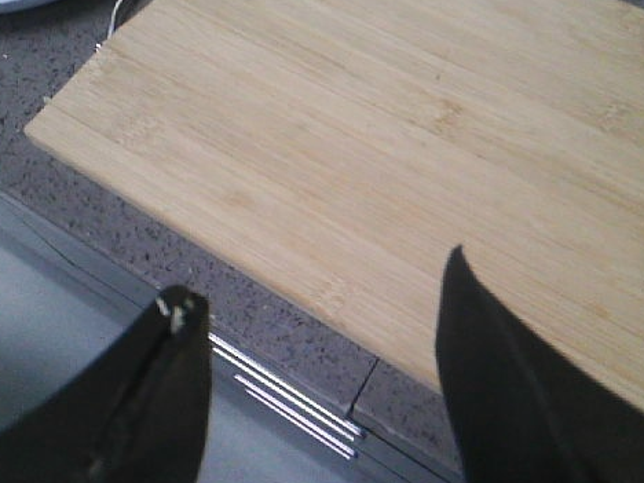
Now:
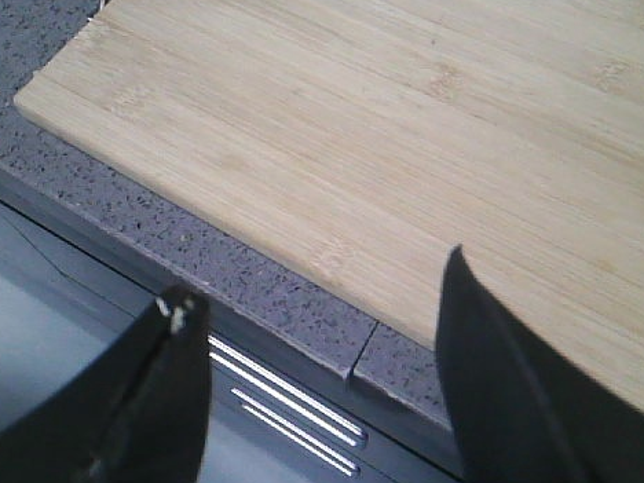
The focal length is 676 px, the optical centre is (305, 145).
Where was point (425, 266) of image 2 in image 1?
[425, 308]
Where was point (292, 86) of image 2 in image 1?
[298, 120]
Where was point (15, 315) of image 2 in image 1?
[23, 292]
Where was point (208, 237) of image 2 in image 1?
[215, 270]
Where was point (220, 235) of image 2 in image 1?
[226, 269]
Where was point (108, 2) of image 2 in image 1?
[116, 28]
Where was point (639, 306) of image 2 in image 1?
[630, 353]
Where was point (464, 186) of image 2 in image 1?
[464, 228]
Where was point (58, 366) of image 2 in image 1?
[65, 342]
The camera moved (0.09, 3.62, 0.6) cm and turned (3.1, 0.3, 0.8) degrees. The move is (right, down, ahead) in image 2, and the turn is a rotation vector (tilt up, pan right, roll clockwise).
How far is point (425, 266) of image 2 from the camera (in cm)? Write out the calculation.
In image 1: (425, 308)
Lens distortion: small
Without the rotation = (425, 308) rotated by (-3.1, -0.3, -0.8) degrees = (426, 345)
Disparity in y = 345 - 266 = 79 px
Pixels from centre = 345 - 145 = 200 px
Depth = (focal length * move down - pixels from centre * move ahead) / disparity = (676 * 3.62 - 200 * 0.6) / 79 = (2447.12 - 120) / 79 = 2327.12 / 79 = 29.5 cm
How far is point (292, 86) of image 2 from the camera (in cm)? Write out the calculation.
In image 1: (298, 120)
Lens distortion: small
Without the rotation = (298, 120) rotated by (-3.1, -0.3, -0.8) degrees = (294, 157)
Disparity in y = 157 - 86 = 71 px
Pixels from centre = 157 - 145 = 12 px
Depth = (focal length * move down - pixels from centre * move ahead) / disparity = (676 * 3.62 - 12 * 0.6) / 71 = (2447.12 - 7.2) / 71 = 2439.92 / 71 = 34.4 cm
